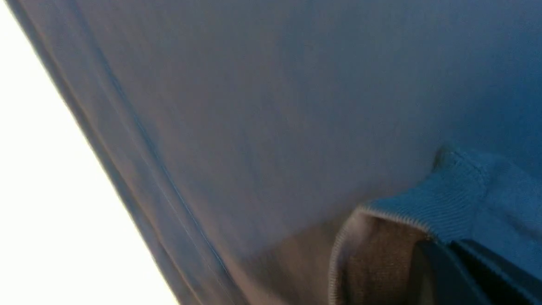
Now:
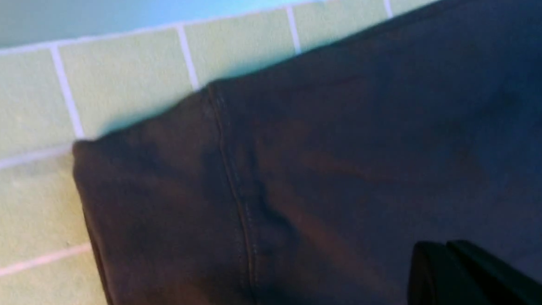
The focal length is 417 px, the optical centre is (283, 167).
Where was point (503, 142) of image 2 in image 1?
out of view
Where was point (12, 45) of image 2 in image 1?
out of view
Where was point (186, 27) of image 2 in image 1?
out of view
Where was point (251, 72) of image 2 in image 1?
out of view
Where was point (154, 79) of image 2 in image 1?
out of view
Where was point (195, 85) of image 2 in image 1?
out of view
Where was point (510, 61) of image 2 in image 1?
out of view
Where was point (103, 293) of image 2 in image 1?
out of view
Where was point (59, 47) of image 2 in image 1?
out of view
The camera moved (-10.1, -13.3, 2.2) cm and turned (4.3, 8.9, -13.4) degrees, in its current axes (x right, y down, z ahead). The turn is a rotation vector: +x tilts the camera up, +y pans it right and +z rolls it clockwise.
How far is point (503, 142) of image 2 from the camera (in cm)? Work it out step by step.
In image 1: out of view, so can't triangulate
Depth by eye ≈ 22.3 cm
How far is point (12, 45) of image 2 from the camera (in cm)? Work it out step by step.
In image 1: out of view, so can't triangulate
Depth by eye ≈ 15.1 cm
